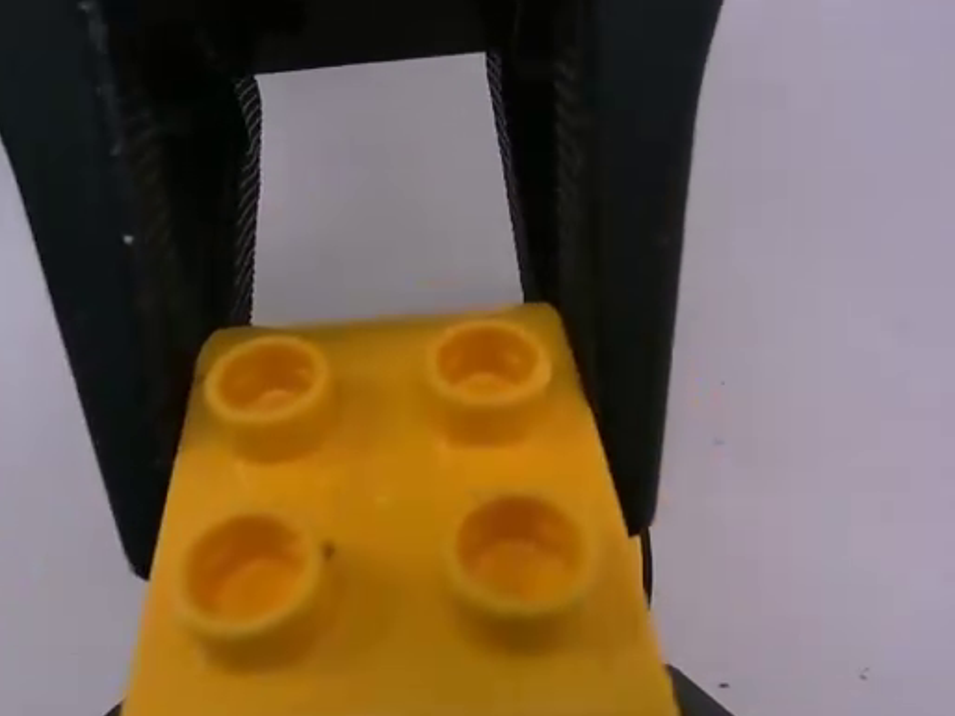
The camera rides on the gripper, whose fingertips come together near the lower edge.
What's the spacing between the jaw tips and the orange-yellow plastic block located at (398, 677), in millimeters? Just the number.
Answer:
51
